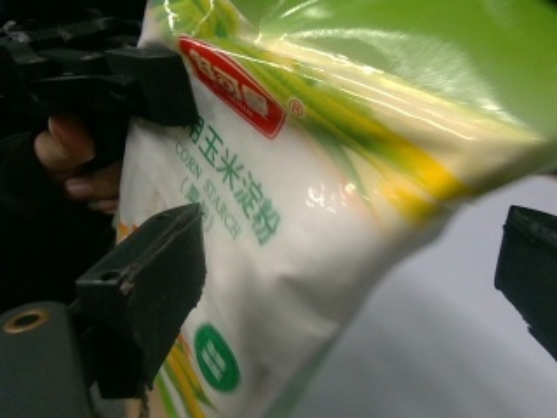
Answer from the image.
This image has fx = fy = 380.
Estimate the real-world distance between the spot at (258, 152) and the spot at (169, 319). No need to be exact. ~6 cm
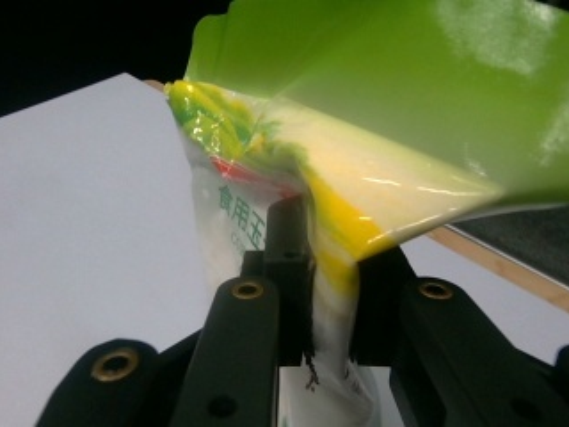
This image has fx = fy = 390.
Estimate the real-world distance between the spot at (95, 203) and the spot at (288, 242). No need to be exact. ~40 cm
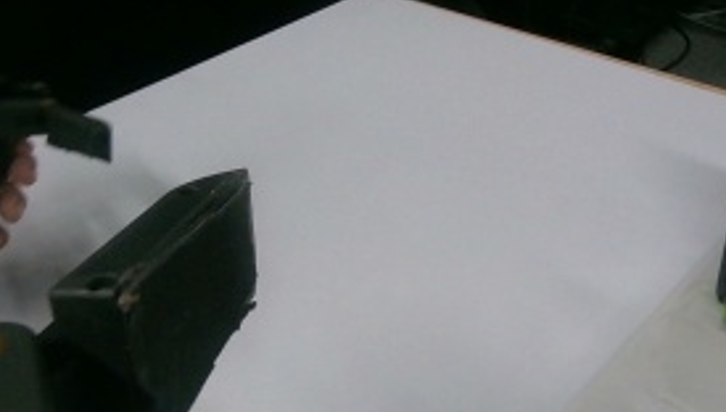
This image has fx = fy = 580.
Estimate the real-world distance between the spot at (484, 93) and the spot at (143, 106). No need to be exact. ~34 cm
